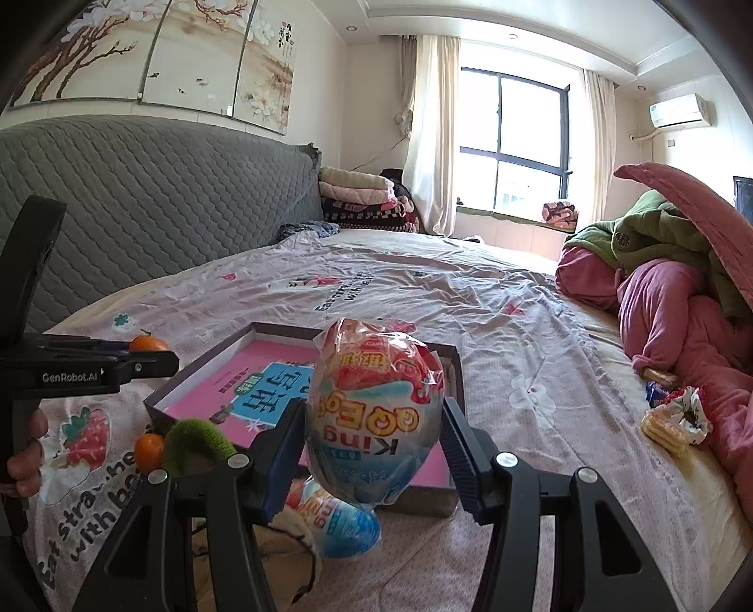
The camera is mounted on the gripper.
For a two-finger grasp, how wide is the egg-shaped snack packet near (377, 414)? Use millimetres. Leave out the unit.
51
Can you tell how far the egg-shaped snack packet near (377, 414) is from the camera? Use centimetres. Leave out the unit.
8.9
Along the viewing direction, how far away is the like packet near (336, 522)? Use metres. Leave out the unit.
0.131
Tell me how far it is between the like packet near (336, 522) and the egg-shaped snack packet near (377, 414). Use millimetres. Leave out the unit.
91
